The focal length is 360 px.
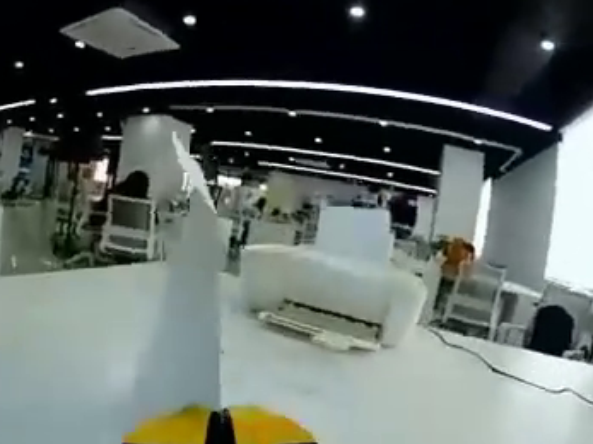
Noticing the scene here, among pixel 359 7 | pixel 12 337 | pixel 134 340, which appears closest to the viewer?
pixel 12 337

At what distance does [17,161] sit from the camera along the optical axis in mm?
4095

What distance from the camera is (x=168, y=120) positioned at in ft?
17.07

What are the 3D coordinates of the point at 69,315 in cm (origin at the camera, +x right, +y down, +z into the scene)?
(-38.1, 15.9, 50.9)

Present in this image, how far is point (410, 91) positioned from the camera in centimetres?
383.7

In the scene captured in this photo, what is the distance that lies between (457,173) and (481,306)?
3155 mm

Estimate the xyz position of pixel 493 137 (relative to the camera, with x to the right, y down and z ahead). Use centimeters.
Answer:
(307.3, -129.8, 484.1)

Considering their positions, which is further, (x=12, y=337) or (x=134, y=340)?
(x=134, y=340)

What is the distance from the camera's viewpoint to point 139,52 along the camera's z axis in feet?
10.54

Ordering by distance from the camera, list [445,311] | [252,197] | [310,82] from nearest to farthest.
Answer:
[445,311], [310,82], [252,197]

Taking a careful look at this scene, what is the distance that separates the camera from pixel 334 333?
71.2 centimetres

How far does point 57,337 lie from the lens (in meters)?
0.42

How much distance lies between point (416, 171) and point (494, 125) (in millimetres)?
1504

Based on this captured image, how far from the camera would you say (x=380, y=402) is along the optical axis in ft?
1.55

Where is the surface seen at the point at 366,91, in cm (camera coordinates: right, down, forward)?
(86.6, -151.1, 397.6)

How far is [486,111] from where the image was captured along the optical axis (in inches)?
144.40

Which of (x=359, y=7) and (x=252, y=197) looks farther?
(x=252, y=197)

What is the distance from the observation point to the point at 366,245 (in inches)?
39.83

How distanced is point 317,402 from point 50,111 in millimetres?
5625

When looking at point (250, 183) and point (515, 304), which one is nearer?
point (515, 304)

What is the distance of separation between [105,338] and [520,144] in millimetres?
5963

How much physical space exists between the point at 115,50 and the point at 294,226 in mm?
3372

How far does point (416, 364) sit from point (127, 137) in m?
5.35
